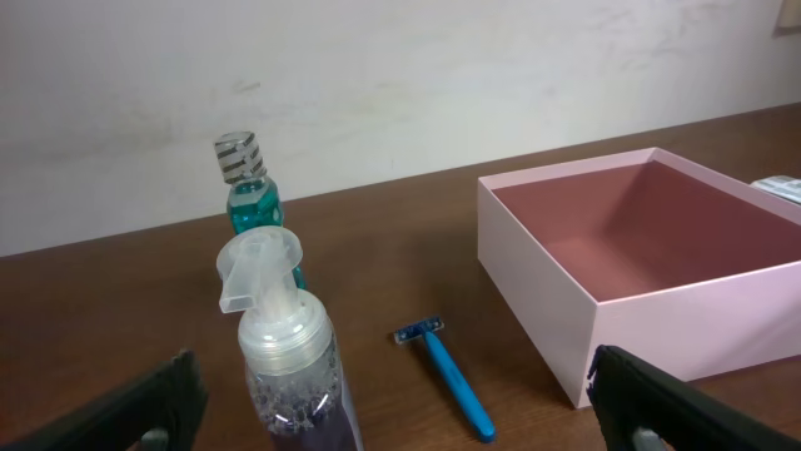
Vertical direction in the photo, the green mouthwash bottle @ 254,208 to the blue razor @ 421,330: down.
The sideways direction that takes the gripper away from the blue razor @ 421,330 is left.
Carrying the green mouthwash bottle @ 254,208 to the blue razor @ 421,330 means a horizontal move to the right in the frame.
